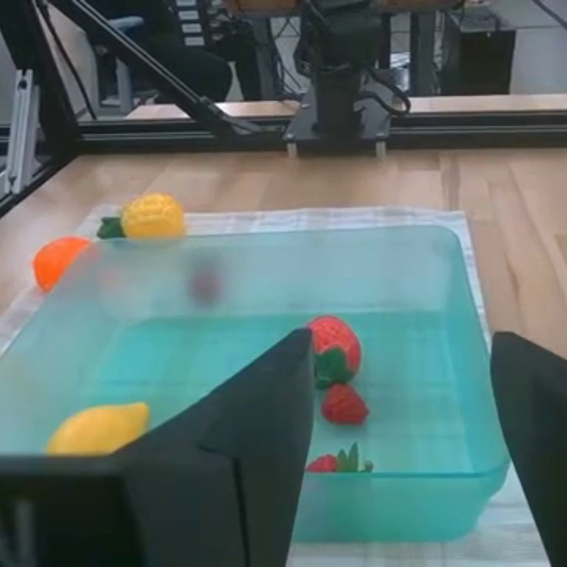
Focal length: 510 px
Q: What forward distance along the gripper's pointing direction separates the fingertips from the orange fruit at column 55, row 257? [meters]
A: around 0.286 m
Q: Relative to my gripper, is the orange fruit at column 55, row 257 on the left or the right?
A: left
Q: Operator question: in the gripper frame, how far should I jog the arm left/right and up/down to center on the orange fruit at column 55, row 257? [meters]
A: 0.242 m to the left, 0.067 m down
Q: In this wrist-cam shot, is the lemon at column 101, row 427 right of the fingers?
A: no
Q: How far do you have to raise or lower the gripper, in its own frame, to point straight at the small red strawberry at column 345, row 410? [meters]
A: 0.115 m down
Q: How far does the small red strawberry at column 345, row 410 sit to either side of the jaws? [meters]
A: 0.012 m to the left
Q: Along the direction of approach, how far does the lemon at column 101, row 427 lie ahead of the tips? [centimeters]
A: around 12.1 cm
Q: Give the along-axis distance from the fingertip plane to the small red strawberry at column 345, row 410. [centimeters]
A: around 15.1 cm
